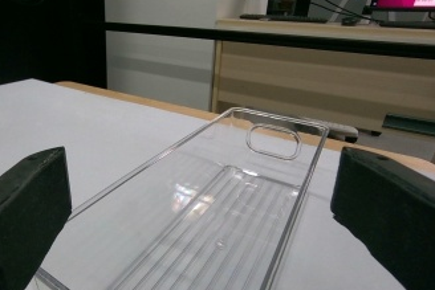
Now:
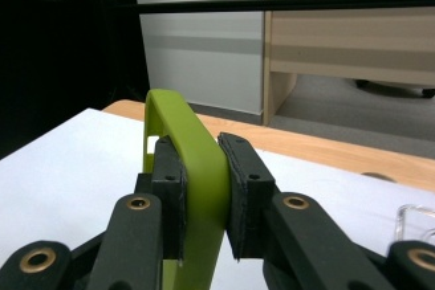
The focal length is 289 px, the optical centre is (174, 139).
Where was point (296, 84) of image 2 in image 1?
hidden
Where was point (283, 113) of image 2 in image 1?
hidden
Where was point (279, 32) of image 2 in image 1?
[226, 66]
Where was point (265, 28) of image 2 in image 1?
[215, 61]
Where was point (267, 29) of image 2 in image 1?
[217, 62]
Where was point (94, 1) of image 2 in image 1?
[65, 13]
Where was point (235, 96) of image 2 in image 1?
hidden
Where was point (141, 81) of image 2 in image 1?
hidden
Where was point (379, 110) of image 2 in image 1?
hidden
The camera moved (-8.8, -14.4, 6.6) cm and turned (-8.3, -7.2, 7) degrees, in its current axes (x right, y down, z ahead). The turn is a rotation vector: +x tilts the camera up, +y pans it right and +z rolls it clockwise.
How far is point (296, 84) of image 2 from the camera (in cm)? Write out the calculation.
In image 1: hidden, so can't triangulate
Depth ≈ 199.3 cm
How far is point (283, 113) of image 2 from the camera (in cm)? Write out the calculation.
In image 1: hidden, so can't triangulate
Depth ≈ 170.7 cm
